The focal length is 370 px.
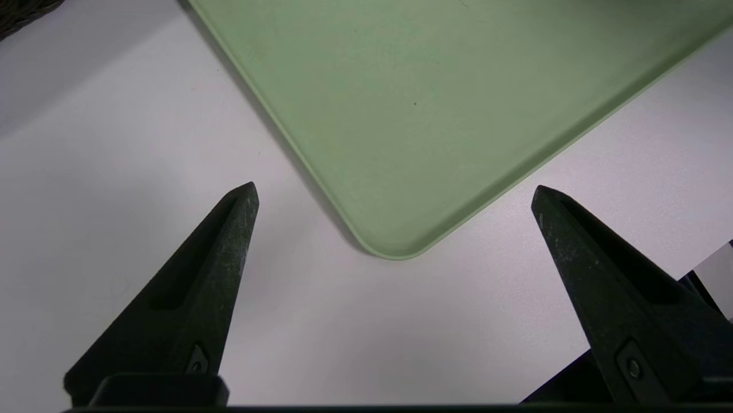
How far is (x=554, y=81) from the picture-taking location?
271mm

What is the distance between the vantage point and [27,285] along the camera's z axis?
24.2cm

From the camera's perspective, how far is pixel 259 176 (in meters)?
0.254

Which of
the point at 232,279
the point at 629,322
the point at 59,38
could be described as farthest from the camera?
the point at 59,38

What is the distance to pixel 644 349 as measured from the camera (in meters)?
0.074

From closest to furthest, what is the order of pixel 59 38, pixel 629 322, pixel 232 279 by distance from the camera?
1. pixel 629 322
2. pixel 232 279
3. pixel 59 38

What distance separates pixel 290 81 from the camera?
0.832 ft

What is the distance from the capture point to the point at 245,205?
110 mm

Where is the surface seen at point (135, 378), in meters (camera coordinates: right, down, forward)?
(-0.037, 0.027, 0.059)

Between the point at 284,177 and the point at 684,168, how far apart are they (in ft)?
1.001

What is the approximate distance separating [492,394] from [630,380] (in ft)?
0.732

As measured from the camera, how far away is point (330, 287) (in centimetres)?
26.1

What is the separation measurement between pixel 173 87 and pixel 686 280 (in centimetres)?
41.1

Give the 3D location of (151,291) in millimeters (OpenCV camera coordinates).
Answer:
(-45, 17, 77)

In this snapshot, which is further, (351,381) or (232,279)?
(351,381)

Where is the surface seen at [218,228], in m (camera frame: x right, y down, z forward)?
(-0.039, 0.005, 0.097)

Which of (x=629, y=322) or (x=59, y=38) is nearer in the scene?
(x=629, y=322)

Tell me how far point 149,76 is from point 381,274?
0.683 ft

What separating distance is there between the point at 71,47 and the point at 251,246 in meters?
0.176

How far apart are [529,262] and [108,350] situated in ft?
0.879

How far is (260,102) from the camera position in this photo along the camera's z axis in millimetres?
251

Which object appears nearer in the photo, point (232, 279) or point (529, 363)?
point (232, 279)

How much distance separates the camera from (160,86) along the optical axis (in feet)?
0.810
